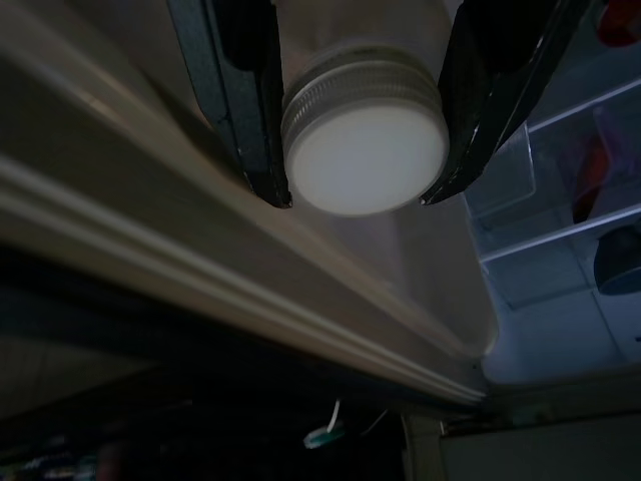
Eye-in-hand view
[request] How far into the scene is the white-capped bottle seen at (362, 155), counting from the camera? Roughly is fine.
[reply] 0.08 meters
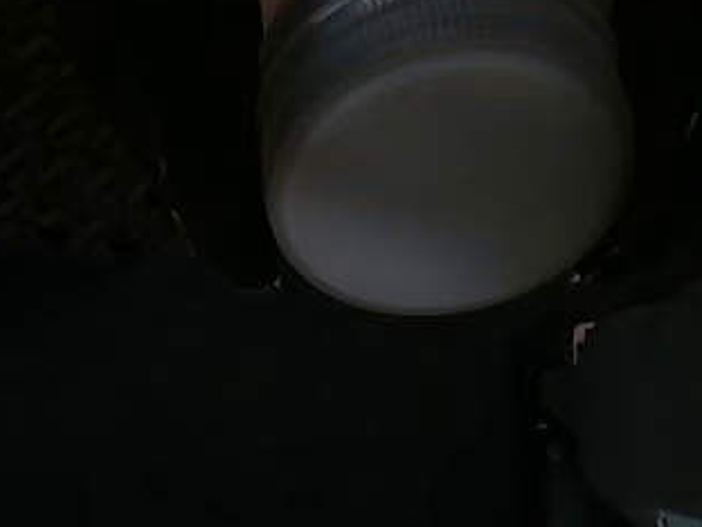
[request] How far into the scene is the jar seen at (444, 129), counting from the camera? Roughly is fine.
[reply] 0.08 meters
